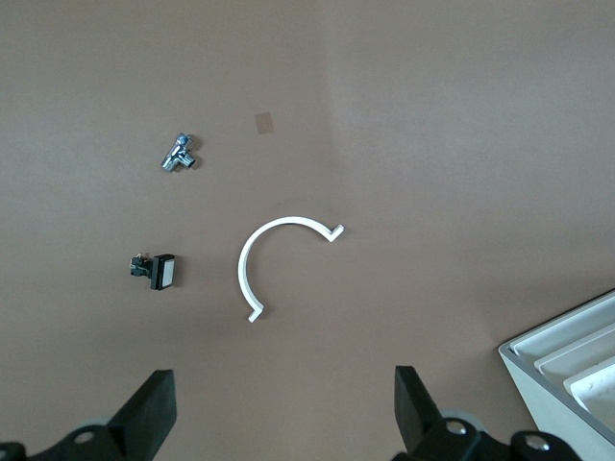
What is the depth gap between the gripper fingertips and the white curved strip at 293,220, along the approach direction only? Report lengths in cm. 39 cm
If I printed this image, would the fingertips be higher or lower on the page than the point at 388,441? higher
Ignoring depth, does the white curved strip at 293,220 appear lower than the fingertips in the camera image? no
